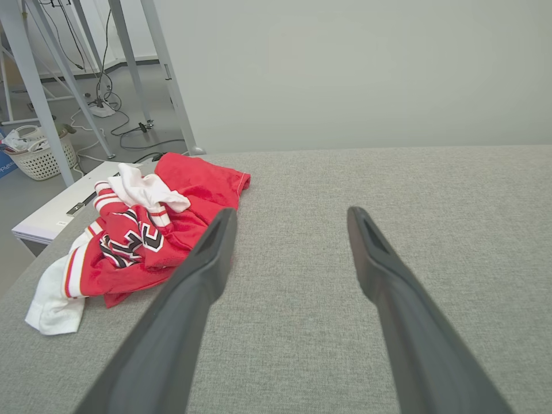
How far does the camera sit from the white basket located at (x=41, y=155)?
It's 112 cm away.
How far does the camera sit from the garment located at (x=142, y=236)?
It's 25 cm away.
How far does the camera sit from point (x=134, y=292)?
It's 27 cm away.
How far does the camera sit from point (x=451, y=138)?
It's 63 cm away.
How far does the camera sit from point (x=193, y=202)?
It's 30 cm away.
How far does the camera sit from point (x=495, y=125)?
It's 60 cm away.
